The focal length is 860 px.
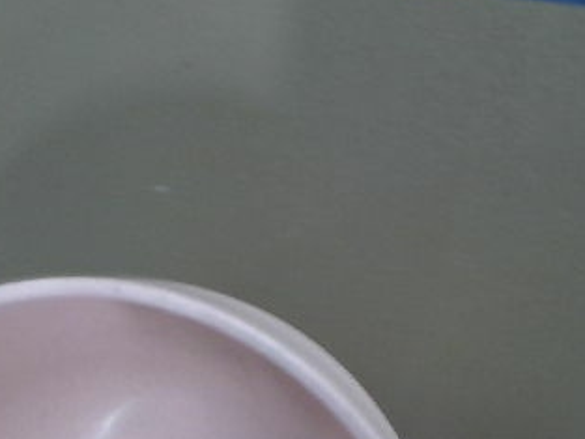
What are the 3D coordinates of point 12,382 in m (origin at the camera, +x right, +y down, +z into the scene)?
(-0.058, 0.034, 0.191)

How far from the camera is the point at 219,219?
0.22 metres

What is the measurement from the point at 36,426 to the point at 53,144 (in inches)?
2.64

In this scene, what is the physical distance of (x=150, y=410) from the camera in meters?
0.21

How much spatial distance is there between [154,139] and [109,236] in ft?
0.09

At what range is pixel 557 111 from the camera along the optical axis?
19.4 cm

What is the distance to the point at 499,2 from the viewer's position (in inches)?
7.58

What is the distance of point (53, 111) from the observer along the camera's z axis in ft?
0.72

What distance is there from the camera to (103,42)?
0.21 meters

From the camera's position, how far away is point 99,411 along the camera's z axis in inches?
8.11

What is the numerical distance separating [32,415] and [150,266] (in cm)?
4.4

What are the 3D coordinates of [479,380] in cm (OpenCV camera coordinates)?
(4.5, 3.8, 20.9)

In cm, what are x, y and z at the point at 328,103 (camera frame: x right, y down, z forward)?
(0.8, -2.8, 20.5)

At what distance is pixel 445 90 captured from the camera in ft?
0.65

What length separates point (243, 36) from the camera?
20.6cm

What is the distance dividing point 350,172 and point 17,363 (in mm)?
84

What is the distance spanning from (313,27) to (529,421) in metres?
0.11

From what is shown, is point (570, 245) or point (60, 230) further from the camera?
point (60, 230)

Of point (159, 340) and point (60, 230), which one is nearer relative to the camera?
point (159, 340)

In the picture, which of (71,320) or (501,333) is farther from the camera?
(501,333)
